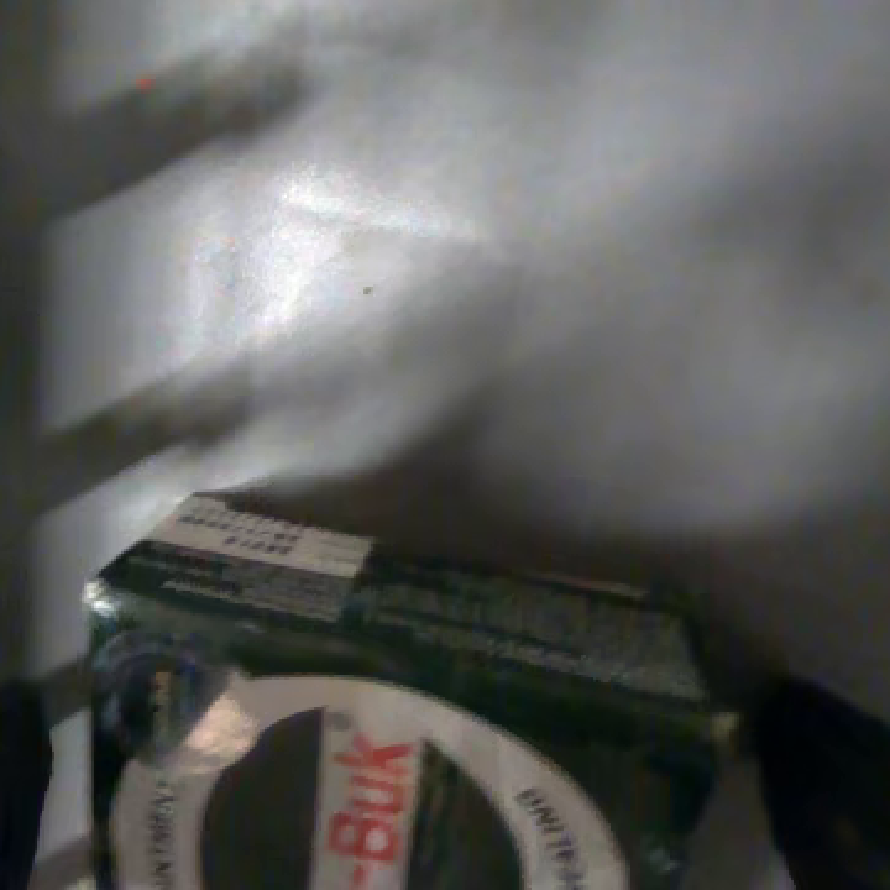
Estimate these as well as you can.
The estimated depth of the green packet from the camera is 8 centimetres.
